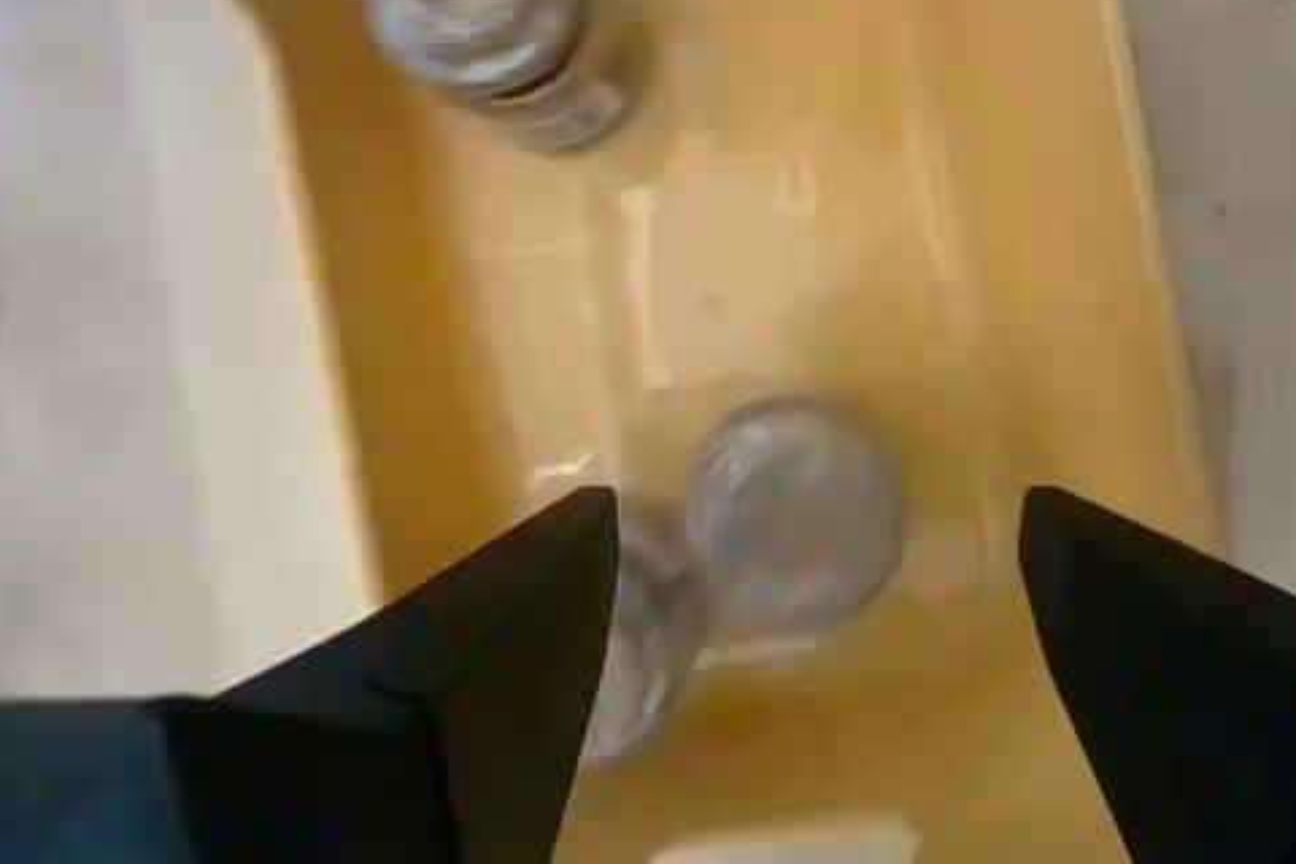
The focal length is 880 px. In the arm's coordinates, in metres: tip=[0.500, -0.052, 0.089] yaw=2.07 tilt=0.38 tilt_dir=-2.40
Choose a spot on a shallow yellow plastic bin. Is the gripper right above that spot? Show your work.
Shallow yellow plastic bin: at (1027, 214)
Spot straight below the gripper: (819, 498)
Error right in the picture ~ 0.040 m
Error up in the picture ~ 0.053 m
Picture right, in the arm's axes = (cos(yaw), sin(yaw)) = (cos(2.07), sin(2.07)) = (-0.479, 0.878)
Picture up, in the arm's axes = (-sin(yaw), cos(yaw)) = (-0.878, -0.479)
Move = error right * picture right + error up * picture up = 0.040 * (-0.479, 0.878) + 0.053 * (-0.878, -0.479) = (-0.066, 0.010) m
New position = tip + move = (0.500, -0.052) + (-0.066, 0.010) = (0.434, -0.042) m
Distance to move = sqrt((-0.066)**2 + 0.010**2) = 0.067 m
Lined up (within 0.02 m)? 0.067 >= 0.02, so no
